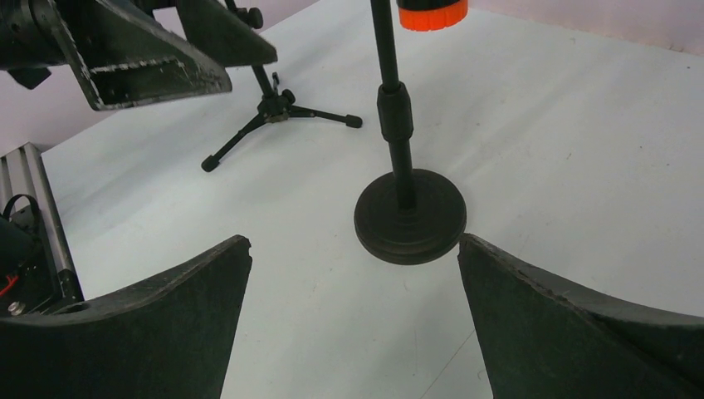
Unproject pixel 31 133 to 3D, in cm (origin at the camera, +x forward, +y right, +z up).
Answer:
(61.8, -56.5, 11.8)

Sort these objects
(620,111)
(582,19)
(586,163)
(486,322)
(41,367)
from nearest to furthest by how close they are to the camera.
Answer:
(41,367) → (486,322) → (586,163) → (620,111) → (582,19)

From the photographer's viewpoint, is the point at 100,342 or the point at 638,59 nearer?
the point at 100,342

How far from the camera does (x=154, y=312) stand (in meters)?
0.08

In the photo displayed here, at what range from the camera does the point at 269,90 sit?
0.47m

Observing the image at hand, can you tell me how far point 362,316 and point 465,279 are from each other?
0.18 meters

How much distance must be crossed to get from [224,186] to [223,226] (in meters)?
0.07

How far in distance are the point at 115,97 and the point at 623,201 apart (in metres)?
0.41

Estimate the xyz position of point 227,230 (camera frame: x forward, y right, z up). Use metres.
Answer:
(0.396, -0.141, -0.033)

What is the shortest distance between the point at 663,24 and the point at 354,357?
55.8 centimetres

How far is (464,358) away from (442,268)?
77mm

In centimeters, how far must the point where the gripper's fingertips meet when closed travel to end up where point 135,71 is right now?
17.8

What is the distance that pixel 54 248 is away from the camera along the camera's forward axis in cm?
43.0

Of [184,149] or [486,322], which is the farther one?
[184,149]

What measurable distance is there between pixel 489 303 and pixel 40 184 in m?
0.66

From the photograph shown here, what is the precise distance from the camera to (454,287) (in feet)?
0.99

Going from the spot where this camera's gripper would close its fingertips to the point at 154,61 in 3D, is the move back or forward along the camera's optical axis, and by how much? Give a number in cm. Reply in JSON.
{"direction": "forward", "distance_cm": 6.3}

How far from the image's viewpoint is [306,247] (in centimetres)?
35.9

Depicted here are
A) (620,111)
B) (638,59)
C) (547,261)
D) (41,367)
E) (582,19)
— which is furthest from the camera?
(582,19)

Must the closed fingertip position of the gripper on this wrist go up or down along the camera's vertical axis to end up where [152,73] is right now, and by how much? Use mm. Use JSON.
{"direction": "up", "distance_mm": 95}

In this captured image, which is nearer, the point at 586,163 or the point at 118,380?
the point at 118,380

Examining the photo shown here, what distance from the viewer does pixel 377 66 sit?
0.55 meters

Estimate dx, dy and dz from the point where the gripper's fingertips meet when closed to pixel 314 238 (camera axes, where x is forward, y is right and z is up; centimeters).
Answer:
(21.5, -4.1, -2.1)

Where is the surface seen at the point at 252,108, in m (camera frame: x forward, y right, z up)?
(0.548, -0.157, 0.142)

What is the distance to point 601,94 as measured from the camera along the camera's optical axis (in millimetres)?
416

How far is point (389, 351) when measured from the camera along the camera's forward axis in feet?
0.92

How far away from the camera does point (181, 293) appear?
91 millimetres
